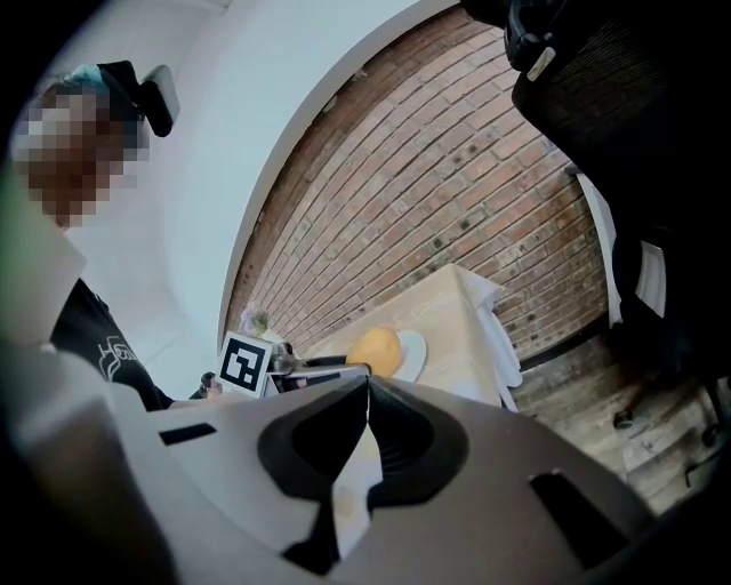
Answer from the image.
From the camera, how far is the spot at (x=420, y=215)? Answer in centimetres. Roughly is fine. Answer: 55 cm.
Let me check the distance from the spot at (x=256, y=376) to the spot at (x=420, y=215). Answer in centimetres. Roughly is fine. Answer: 61 cm.
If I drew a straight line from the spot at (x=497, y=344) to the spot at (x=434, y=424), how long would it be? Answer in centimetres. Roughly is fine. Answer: 64 cm.
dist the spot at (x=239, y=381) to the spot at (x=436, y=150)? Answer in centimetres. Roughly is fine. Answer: 72 cm.
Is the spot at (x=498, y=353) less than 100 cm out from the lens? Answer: Yes.
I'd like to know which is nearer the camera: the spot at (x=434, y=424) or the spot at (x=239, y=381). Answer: The spot at (x=434, y=424).
